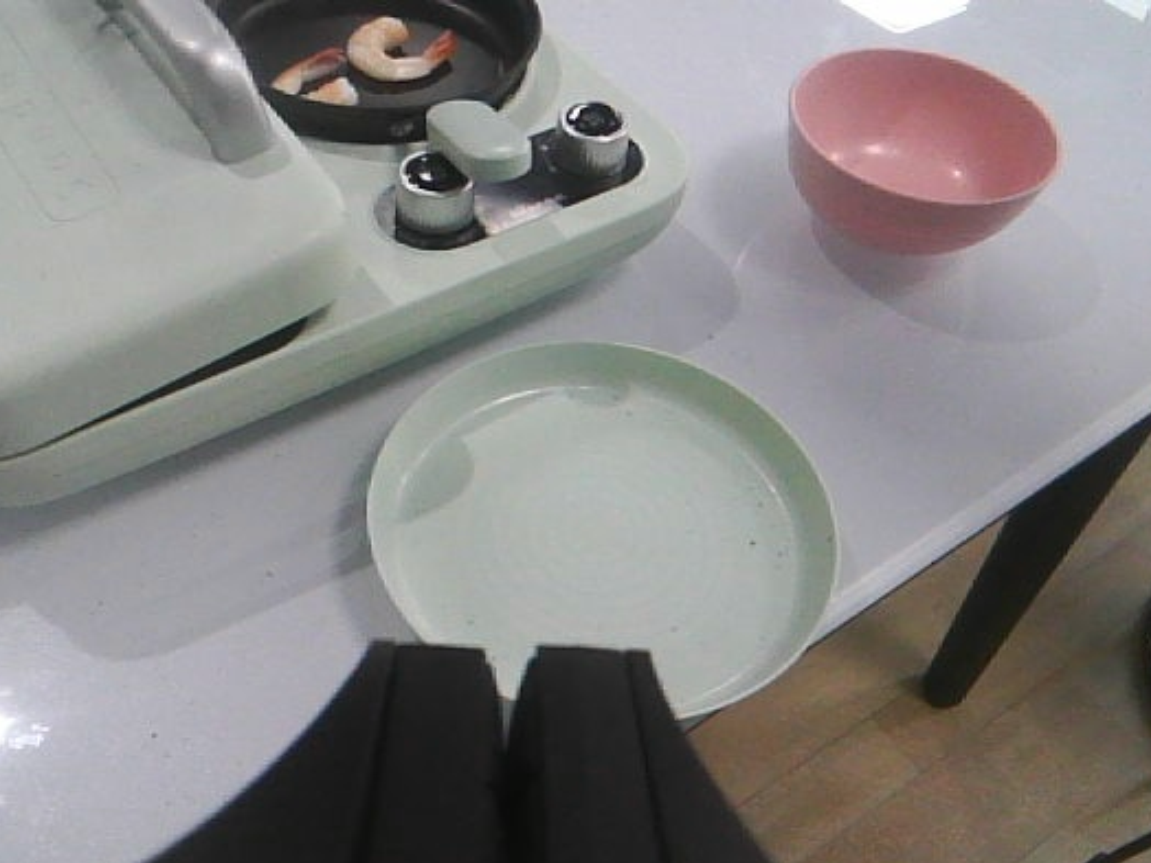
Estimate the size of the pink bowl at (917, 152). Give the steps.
Real size: about 13.7 cm
Opposite edges: (789, 152), (1059, 152)
Size in the image = 1059 - 789 = 270 px
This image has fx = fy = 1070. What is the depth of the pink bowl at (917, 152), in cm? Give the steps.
Distance from the camera = focal length * real size / size in the image = 1070 * 13.7 / 270 = 54.3 cm
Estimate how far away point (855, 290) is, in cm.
55.1
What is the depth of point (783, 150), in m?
0.62
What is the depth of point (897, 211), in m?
0.51
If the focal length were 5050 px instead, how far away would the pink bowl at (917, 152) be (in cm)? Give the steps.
Distance from the camera = focal length * real size / size in the image = 5050 * 13.7 / 270 = 256.2 cm
